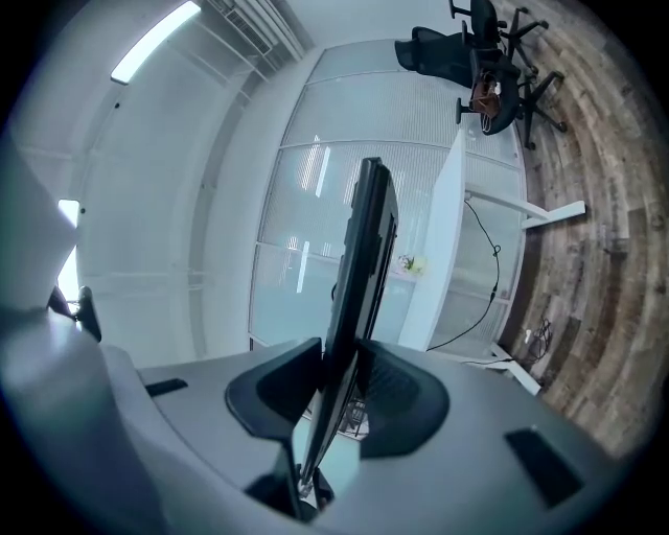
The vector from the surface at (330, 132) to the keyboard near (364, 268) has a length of 1.70 m.
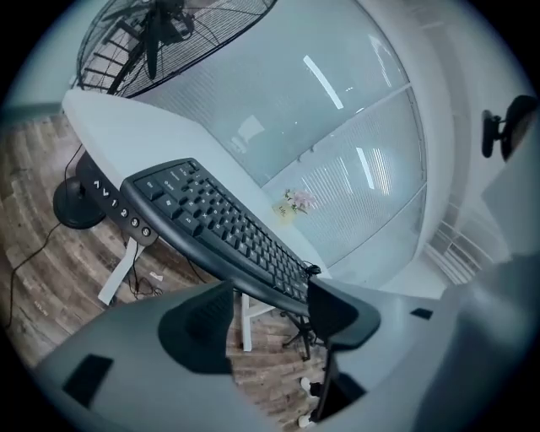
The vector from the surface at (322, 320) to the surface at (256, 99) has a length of 0.77 m.
